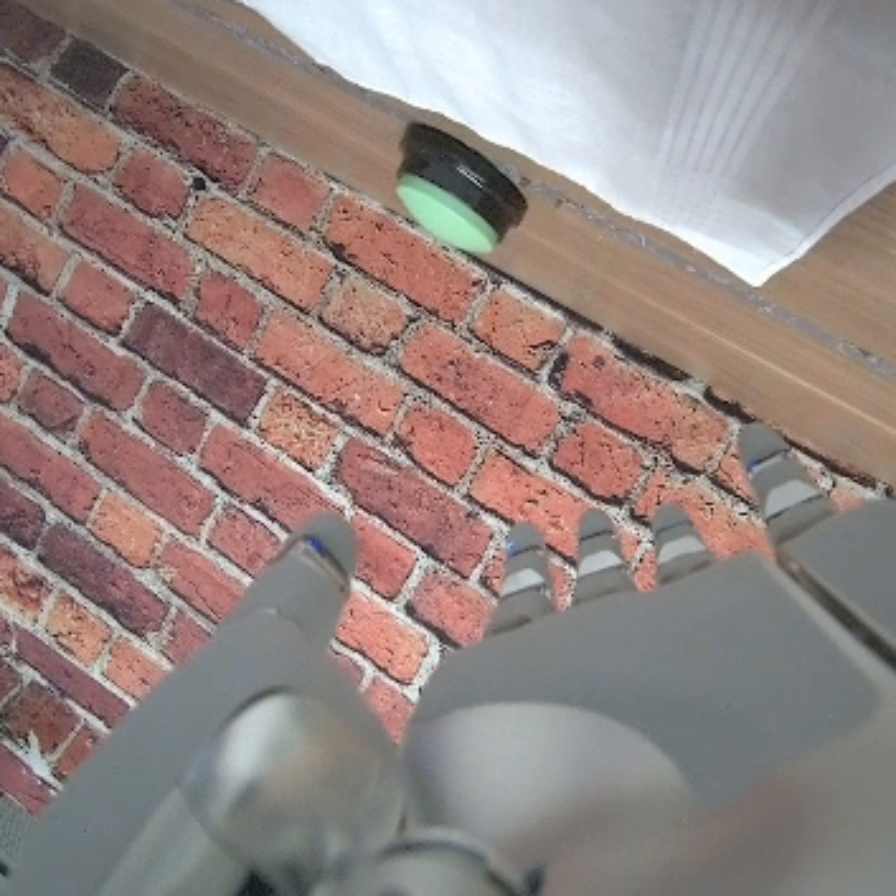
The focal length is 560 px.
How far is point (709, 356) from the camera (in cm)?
45.4
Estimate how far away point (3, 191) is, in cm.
68.6
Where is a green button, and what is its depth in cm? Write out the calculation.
Position in the image: (442, 211)
Opposite edges: (399, 186), (492, 248)
Size in the image = √((492 - 399)² + (248 - 186)²) = 112 px
Real size ≈ 6.6 cm
Depth = focal length · real size / size in the image = 560 · 6.6 / 112 = 33.0 cm
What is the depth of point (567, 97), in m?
0.215
